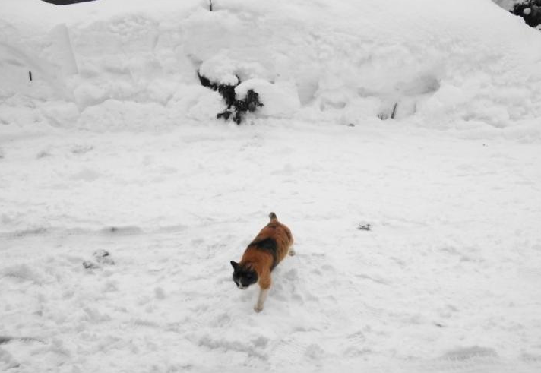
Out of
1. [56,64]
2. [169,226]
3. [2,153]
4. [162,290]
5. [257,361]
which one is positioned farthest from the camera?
[56,64]

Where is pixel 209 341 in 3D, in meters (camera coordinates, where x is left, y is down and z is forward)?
(0.67, 1.70, 3.93)

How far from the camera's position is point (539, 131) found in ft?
30.4

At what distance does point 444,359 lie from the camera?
146 inches

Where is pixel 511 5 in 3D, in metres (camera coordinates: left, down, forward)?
(-8.96, -6.72, 13.38)

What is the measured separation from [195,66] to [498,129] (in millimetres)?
8463

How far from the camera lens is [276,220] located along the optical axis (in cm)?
502

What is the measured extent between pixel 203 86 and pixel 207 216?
5.23 m

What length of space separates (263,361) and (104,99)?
863cm

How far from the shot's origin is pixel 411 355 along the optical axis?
373 centimetres

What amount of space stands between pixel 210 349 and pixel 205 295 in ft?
2.63

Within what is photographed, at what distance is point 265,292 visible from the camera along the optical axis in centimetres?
418

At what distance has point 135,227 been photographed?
5.86 m

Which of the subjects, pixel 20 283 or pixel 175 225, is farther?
pixel 175 225

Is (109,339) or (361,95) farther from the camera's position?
(361,95)

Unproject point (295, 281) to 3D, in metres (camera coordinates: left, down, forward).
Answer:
(-0.33, 1.23, 4.67)

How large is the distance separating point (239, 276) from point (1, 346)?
2.59 metres

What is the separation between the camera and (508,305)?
4301mm

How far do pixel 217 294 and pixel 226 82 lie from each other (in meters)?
6.73

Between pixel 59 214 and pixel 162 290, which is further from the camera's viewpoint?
pixel 59 214

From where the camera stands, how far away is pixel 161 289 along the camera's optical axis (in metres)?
4.58

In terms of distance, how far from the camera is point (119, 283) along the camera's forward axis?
472cm

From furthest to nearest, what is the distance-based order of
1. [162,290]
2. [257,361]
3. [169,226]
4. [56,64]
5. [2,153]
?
[56,64]
[2,153]
[169,226]
[162,290]
[257,361]
